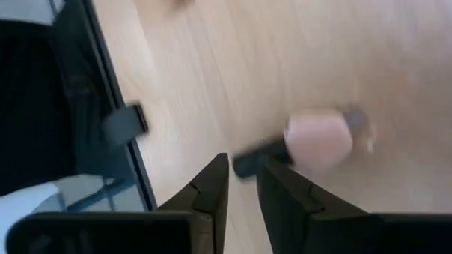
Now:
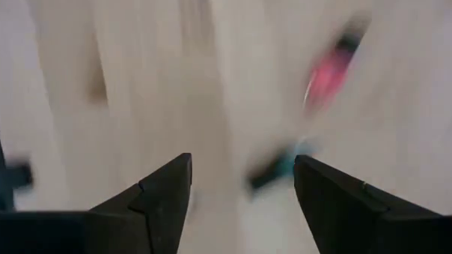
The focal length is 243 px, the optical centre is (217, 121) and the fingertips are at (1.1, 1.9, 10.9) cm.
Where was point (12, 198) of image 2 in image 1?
[137, 146]
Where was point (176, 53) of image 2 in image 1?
out of view
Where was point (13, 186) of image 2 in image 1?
[134, 133]
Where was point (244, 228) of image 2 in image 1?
out of view
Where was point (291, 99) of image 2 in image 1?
out of view
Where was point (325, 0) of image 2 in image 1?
out of view
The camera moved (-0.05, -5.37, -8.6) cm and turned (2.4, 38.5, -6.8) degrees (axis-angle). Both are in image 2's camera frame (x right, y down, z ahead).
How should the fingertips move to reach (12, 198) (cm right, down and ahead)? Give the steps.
Same point in image 1: (137, 146)
Lens distortion: small
Corrected for the turn = (137, 146) rotated by (-2.4, -38.5, 6.8) degrees = (-161, 147)
Disparity in x = -161 - 12 = -173 px
Pixels from centre = -161 - 217 = -378 px
Depth = (focal length × move right - pixels from centre × move ahead) / disparity = (243 × (-0.05) - (-378) × (-8.6)) / (-173) = (-12.15 - 3250.8) / (-173) = -3262.95 / (-173) = 18.9 cm
Right of the camera ≈ -16.1 cm
Down from the camera ≈ 6.1 cm
Offset = (right, down, depth) - fingertips = (-16.1, 6.1, 18.9) - (1.1, 1.9, 10.9) = (-17.2, 4.2, 8.0) cm
Between the fingers? no
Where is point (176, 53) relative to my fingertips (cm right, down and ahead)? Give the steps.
Same point in image 1: out of view, so can't triangulate
Estimated depth ≈ 19.1 cm
Right of the camera = (x - centre x) × depth / focal length = (176 - 217) × 19.1 / 243 = -3.2 cm
Down from the camera = (y - centre y) × depth / focal length = (53 - 121) × 19.1 / 243 = -5.3 cm
Offset = (right, down, depth) - fingertips = (-3.2, -5.3, 19.1) - (1.1, 1.9, 10.9) = (-4.3, -7.2, 8.2) cm
Between the fingers? no
